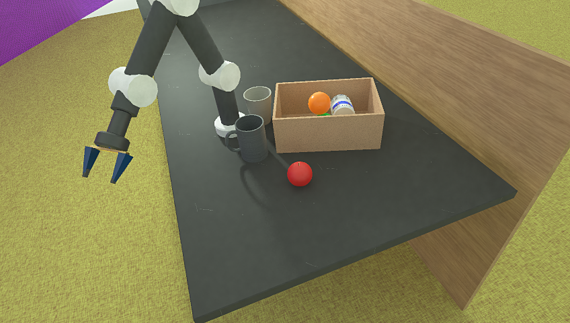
By my estimate, the cup @ (261, 105) is 40 inches from the camera.
When pixel (415, 48) and the mug @ (250, 139) are compared by camera distance, the farther is pixel (415, 48).
Pixel (321, 226) sits 30 inches from the camera.
